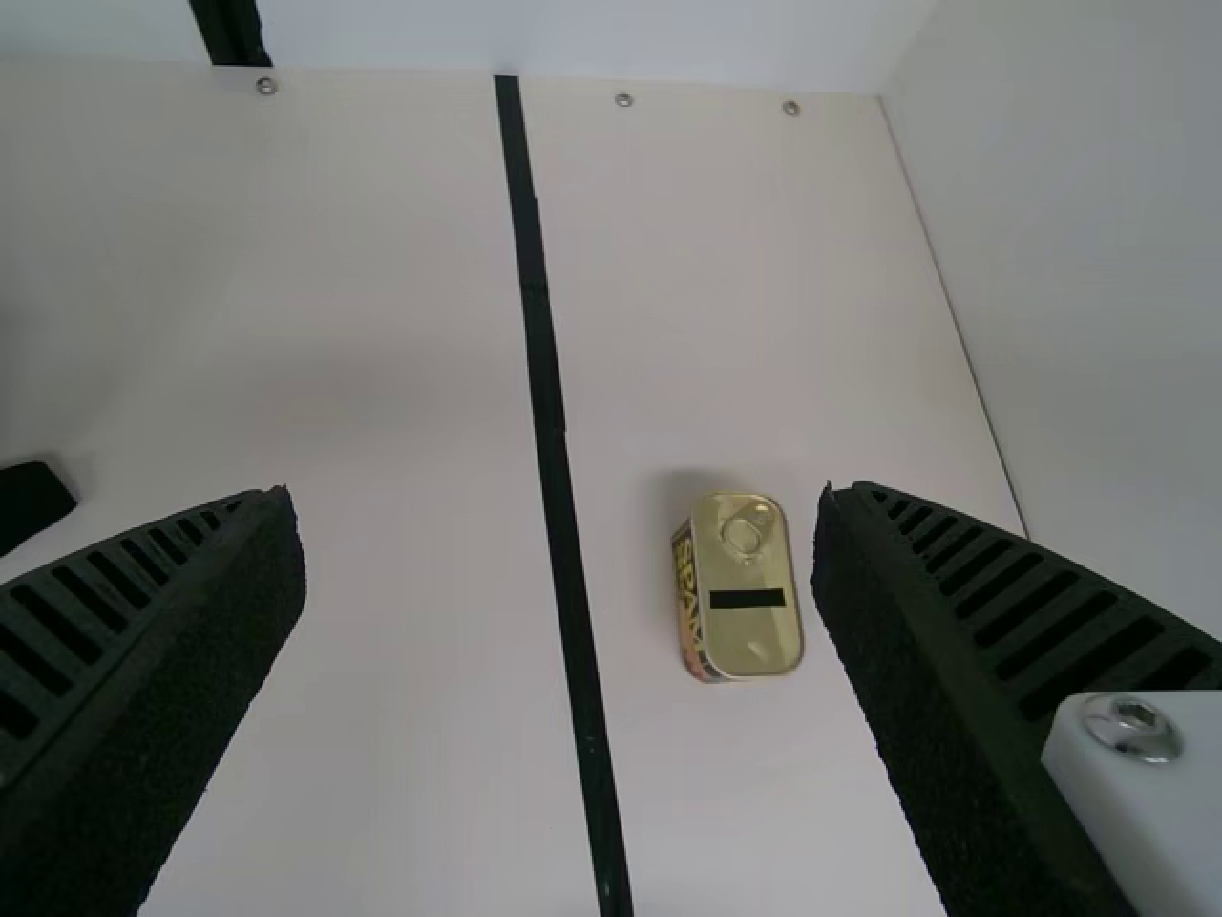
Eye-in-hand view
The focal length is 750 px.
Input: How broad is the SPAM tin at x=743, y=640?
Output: 6.5 centimeters
